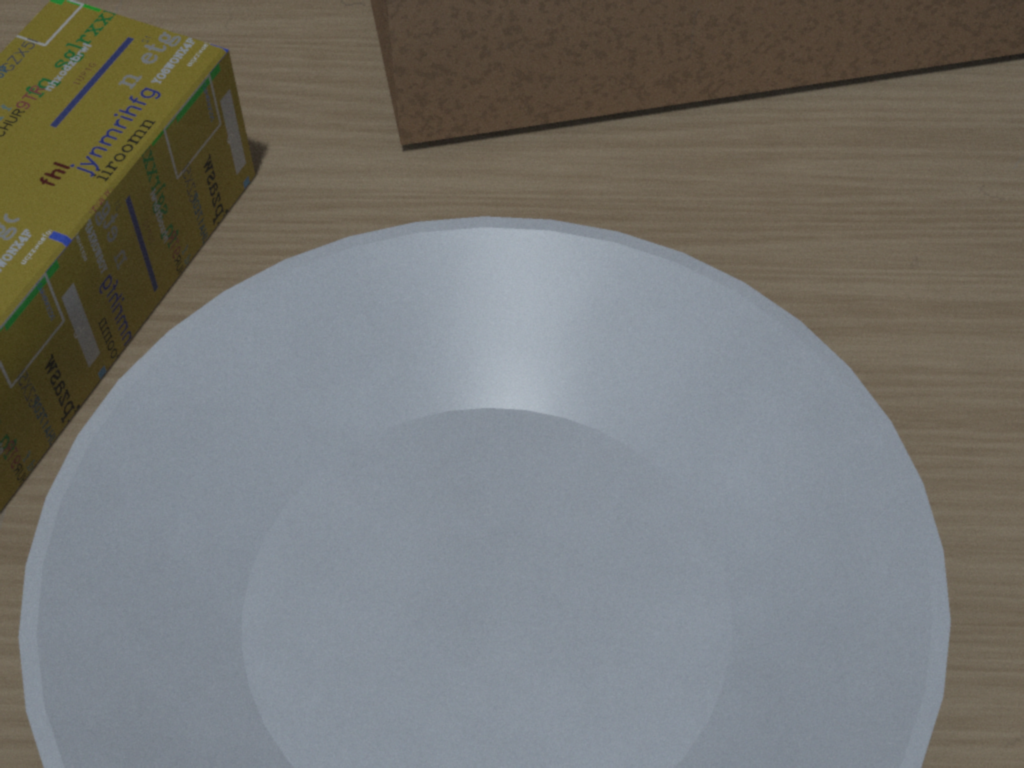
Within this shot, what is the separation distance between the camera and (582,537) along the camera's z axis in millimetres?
295

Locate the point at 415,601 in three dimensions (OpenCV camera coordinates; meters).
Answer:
(-0.018, 0.040, 0.287)

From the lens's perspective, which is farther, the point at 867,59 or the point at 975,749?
the point at 867,59

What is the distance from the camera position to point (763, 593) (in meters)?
0.284

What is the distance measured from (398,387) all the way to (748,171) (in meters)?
0.102

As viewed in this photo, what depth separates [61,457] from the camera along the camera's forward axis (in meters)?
0.312

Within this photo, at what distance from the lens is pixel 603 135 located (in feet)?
1.193

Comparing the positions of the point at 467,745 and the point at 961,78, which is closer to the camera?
the point at 467,745

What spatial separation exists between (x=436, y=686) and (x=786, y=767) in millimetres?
63

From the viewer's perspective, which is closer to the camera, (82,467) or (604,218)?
(82,467)

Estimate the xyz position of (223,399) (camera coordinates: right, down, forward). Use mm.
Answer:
(-56, 3, 302)

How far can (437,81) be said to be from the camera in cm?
34.5

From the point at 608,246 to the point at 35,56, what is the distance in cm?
12.7

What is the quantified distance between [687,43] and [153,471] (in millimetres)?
154

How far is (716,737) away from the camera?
0.883 feet

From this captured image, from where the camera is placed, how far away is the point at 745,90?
0.366 meters

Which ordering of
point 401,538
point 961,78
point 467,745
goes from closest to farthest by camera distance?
point 467,745 → point 401,538 → point 961,78

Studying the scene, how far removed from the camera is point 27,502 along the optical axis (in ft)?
1.003

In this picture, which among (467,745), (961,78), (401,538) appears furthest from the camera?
(961,78)

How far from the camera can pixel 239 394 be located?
30.3 centimetres

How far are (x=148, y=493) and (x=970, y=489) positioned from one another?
0.522 feet

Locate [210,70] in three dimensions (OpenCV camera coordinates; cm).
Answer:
(-6.3, -6.5, 32.2)

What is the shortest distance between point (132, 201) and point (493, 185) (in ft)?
0.279
